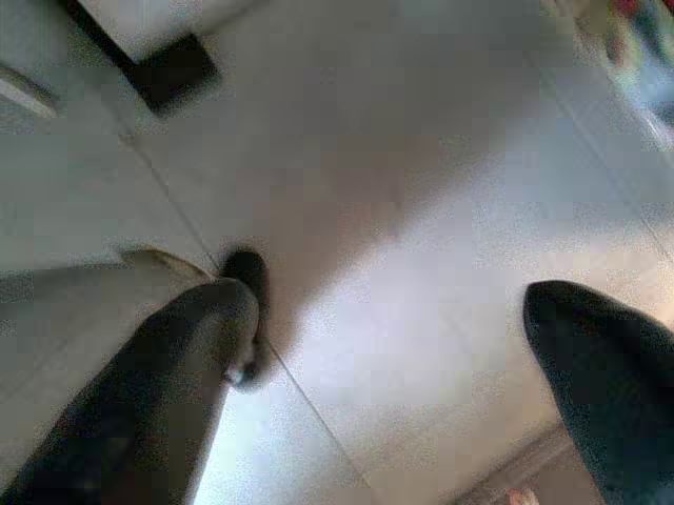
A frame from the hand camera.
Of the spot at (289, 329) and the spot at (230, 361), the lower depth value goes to the spot at (230, 361).
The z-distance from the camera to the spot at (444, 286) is 25 in.
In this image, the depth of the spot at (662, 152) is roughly 27 in.
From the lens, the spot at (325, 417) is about 25 in away.
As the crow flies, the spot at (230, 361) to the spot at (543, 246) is 26 in.
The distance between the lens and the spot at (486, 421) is 25 in.
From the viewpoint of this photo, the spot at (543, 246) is 26 in away.
